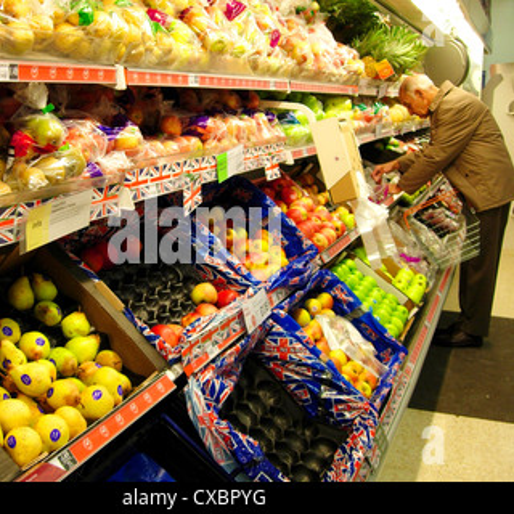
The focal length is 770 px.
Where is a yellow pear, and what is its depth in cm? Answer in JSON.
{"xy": [23, 445], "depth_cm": 153.7}
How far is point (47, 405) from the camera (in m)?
1.732
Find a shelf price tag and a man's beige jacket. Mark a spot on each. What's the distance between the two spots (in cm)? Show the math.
Shelf price tag: pixel (57, 219), depth ≈ 159.8 cm
Man's beige jacket: pixel (463, 151), depth ≈ 378.5 cm
Gap in the image plane ≈ 166.2 cm
Depth gap = 378.5 - 159.8 = 218.7 cm
Total distance = sqrt(gap in the image plane^2 + depth gap^2) = sqrt(166.2^2 + 218.7^2) = 274.7 cm
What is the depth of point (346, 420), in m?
2.327
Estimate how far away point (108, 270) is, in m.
2.227
